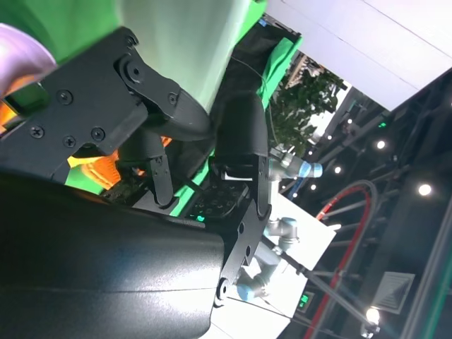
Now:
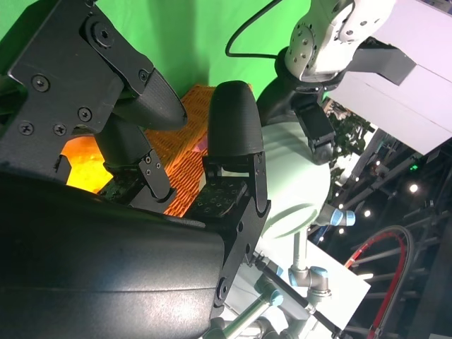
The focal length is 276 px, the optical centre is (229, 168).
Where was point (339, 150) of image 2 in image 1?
[312, 108]
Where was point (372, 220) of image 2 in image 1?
[342, 176]
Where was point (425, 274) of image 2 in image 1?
[385, 222]
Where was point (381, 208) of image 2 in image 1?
[350, 164]
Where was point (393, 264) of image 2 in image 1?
[358, 215]
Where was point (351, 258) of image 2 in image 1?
[321, 211]
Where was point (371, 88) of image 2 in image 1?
[344, 43]
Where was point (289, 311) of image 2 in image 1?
[261, 258]
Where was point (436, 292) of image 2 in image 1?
[392, 236]
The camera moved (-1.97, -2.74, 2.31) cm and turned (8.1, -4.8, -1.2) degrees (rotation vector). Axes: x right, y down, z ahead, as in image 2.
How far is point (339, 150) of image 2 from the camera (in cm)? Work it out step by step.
Match in image 1: (312, 108)
Lens distortion: small
Corrected for the turn = (312, 108) rotated by (-8.1, 4.8, 1.2) degrees = (337, 149)
Disparity in x = 337 - 339 = -2 px, too small to triangulate
Depth by eye ≈ 437.1 cm
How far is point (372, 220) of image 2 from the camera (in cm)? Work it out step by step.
Match in image 1: (342, 176)
Lens distortion: small
Corrected for the turn = (342, 176) rotated by (-8.1, 4.8, 1.2) degrees = (371, 219)
Disparity in x = 371 - 372 = -1 px, too small to triangulate
Depth by eye ≈ 494.7 cm
